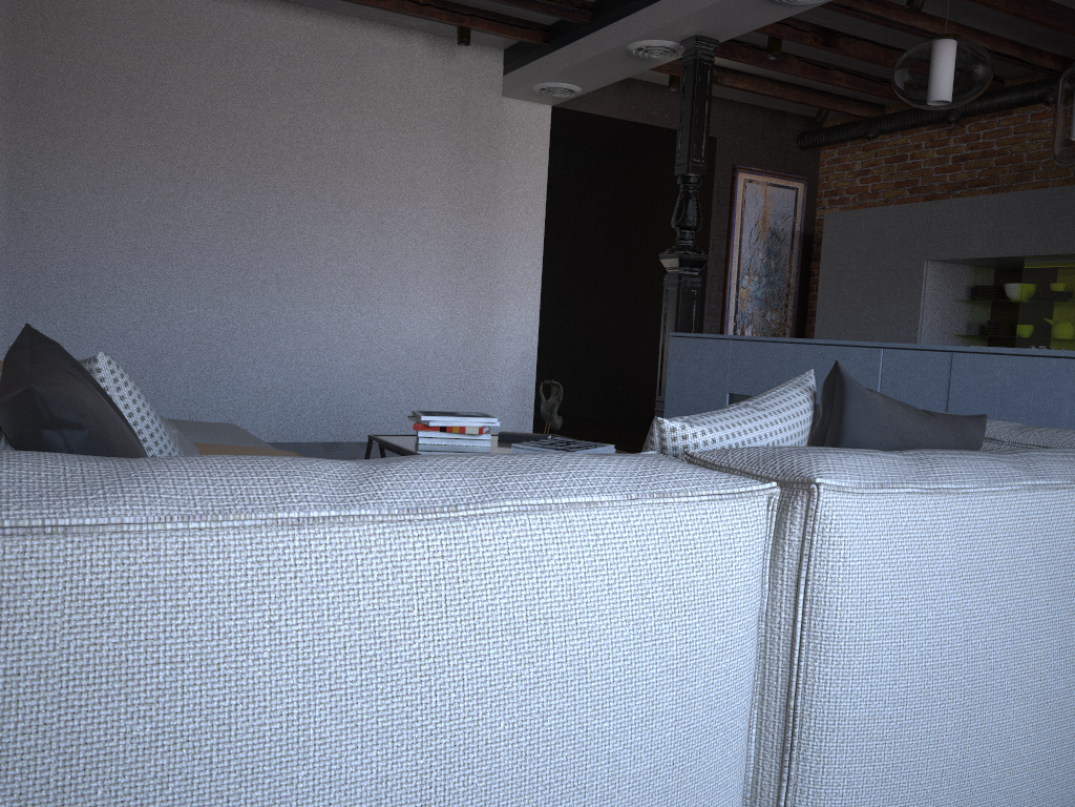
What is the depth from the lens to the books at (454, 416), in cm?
322.8
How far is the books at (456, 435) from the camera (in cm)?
323.6
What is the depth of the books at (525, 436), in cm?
339.0
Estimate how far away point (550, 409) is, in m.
3.45
